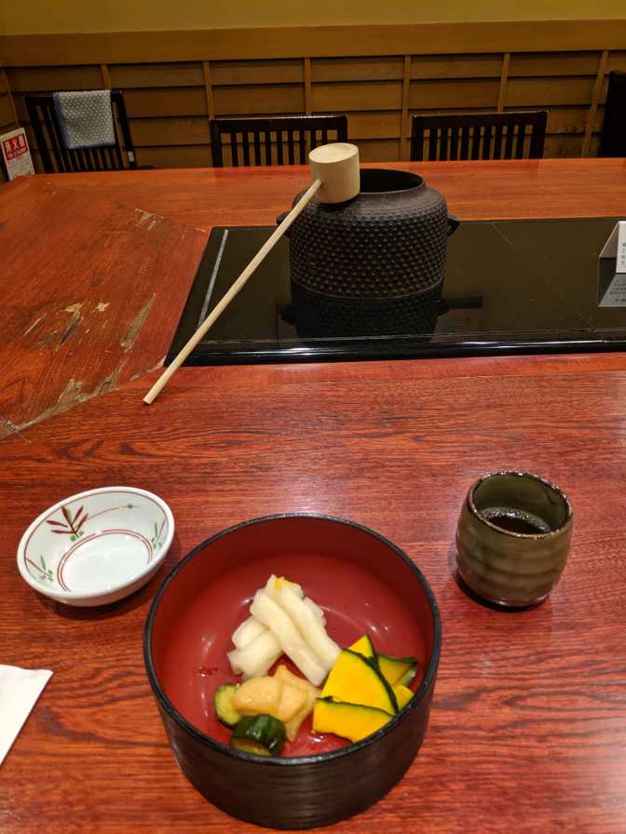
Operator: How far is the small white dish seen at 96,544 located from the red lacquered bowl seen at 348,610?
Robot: About 18.3 centimetres
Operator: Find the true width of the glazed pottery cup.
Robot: About 7.0 centimetres
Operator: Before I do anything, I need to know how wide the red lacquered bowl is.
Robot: About 16.6 centimetres
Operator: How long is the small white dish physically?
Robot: About 11.0 centimetres
